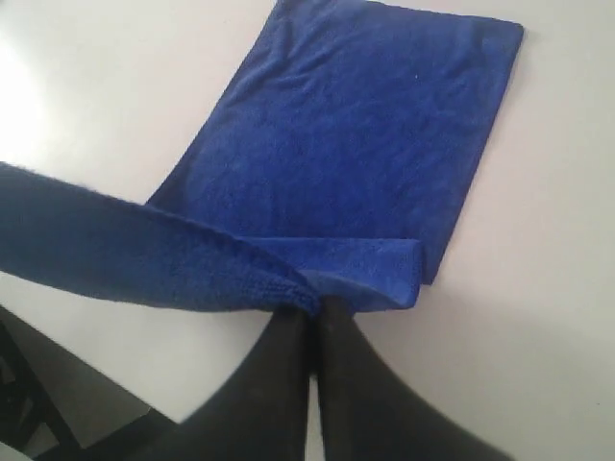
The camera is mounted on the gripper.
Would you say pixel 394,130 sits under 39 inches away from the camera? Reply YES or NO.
YES.

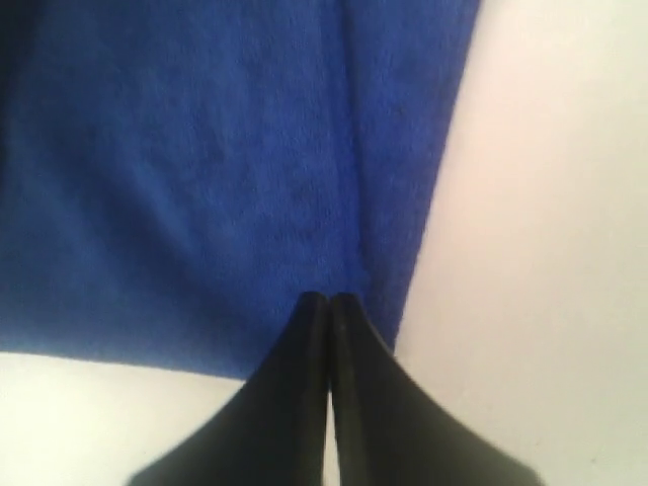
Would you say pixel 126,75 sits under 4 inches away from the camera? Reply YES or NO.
NO.

